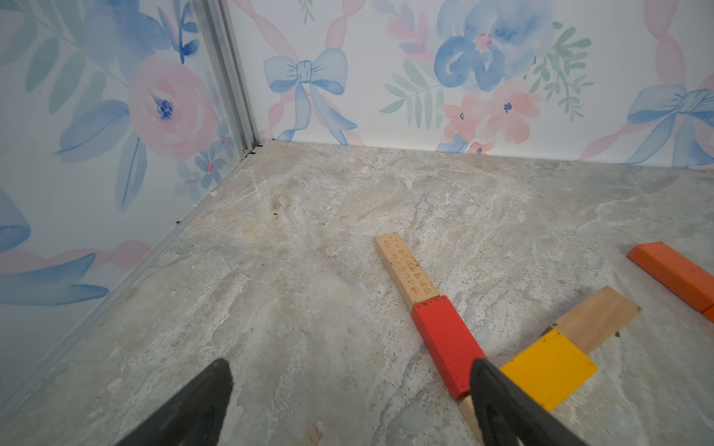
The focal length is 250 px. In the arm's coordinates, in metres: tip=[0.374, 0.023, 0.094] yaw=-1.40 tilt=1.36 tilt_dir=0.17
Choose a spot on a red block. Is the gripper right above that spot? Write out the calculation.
Red block: pixel (444, 339)
Where the gripper would land: (354, 435)
Offset right in the image ≈ 0.063 m
Offset up in the image ≈ 0.046 m
Image right, in the arm's axes = (cos(yaw), sin(yaw)) = (cos(-1.40), sin(-1.40)) = (0.170, -0.985)
Image up, in the arm's axes = (-sin(yaw), cos(yaw)) = (0.985, 0.170)
Move = offset right · image right + offset up · image up = 0.063 · (0.170, -0.985) + 0.046 · (0.985, 0.170) = (0.056, -0.054) m
New position = tip + move = (0.374, 0.023) + (0.056, -0.054) = (0.430, -0.031) m
Distance to move = √(0.056² + (-0.054)²) = 0.078 m
Lined up (within 0.02 m)? 0.078 ≥ 0.02, so no
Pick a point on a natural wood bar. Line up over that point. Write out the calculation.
Natural wood bar: pixel (405, 270)
Where the gripper would land: (354, 435)
Offset right in the image ≈ 0.044 m
Offset up in the image ≈ 0.104 m
Image right, in the arm's axes = (cos(yaw), sin(yaw)) = (cos(-1.40), sin(-1.40)) = (0.170, -0.985)
Image up, in the arm's axes = (-sin(yaw), cos(yaw)) = (0.985, 0.170)
Move = offset right · image right + offset up · image up = 0.044 · (0.170, -0.985) + 0.104 · (0.985, 0.170) = (0.110, -0.026) m
New position = tip + move = (0.374, 0.023) + (0.110, -0.026) = (0.484, -0.003) m
Distance to move = √(0.110² + (-0.026)²) = 0.113 m
Lined up already (within 0.02 m)? 0.113 ≥ 0.02, so no
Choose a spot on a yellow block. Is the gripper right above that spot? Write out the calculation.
Yellow block: pixel (549, 367)
Where the gripper would land: (354, 435)
Offset right in the image ≈ 0.125 m
Offset up in the image ≈ 0.029 m
Image right, in the arm's axes = (cos(yaw), sin(yaw)) = (cos(-1.40), sin(-1.40)) = (0.170, -0.985)
Image up, in the arm's axes = (-sin(yaw), cos(yaw)) = (0.985, 0.170)
Move = offset right · image right + offset up · image up = 0.125 · (0.170, -0.985) + 0.029 · (0.985, 0.170) = (0.050, -0.118) m
New position = tip + move = (0.374, 0.023) + (0.050, -0.118) = (0.424, -0.095) m
Distance to move = √(0.050² + (-0.118)²) = 0.128 m
Lined up (within 0.02 m)? 0.128 ≥ 0.02, so no
